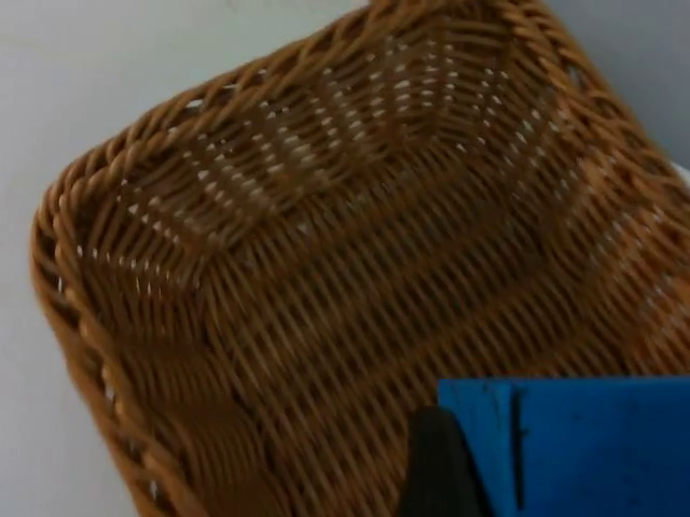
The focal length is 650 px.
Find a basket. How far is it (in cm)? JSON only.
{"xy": [415, 198], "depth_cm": 26.2}
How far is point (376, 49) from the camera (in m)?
0.231
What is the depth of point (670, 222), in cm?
21.0
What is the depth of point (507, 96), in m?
0.251
